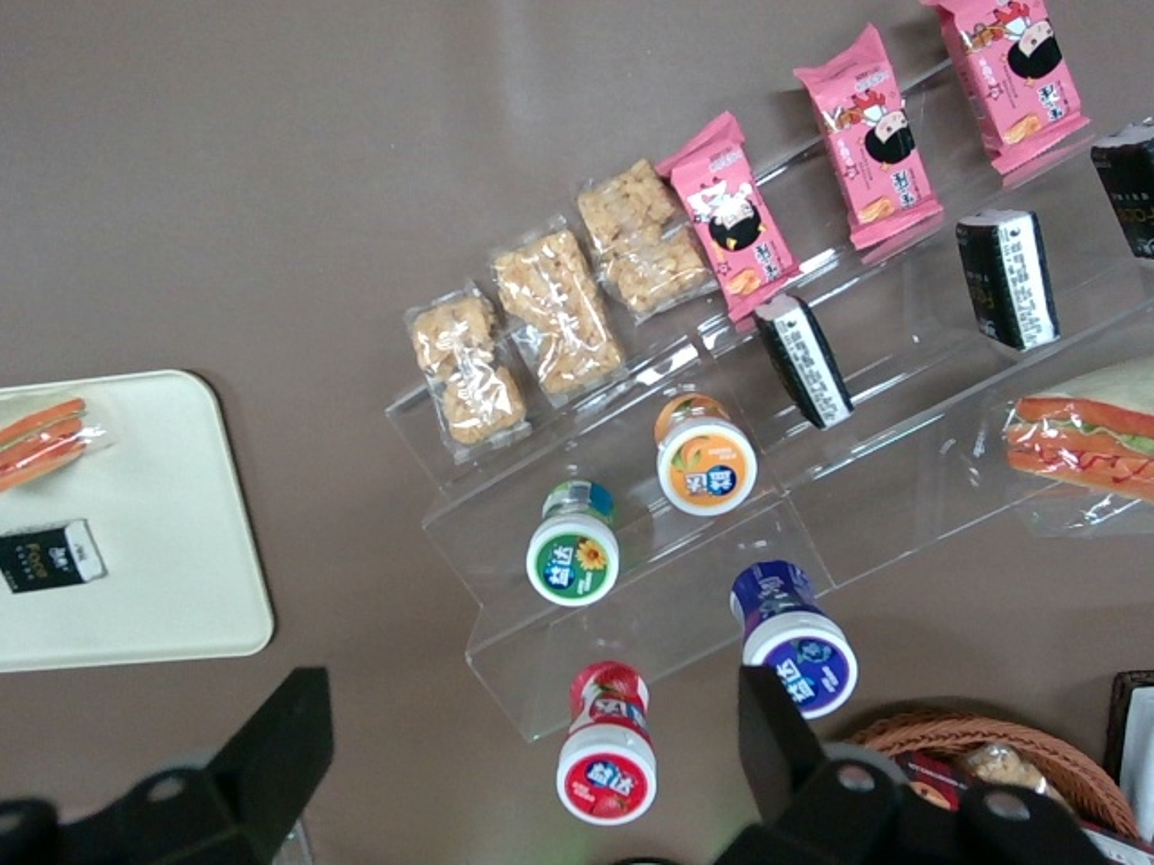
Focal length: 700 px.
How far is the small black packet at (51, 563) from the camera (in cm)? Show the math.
Real size ≈ 5.5 cm
Opposite edges: (44, 528), (57, 588)
Size in pixels = sqrt((57 - 44)^2 + (588 - 528)^2) = 61 px
Depth = focal length * real size / size in pixels = 700 * 5.5 / 61 = 63.1 cm
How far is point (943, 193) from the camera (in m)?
0.497
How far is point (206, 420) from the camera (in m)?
0.582
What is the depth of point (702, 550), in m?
0.579
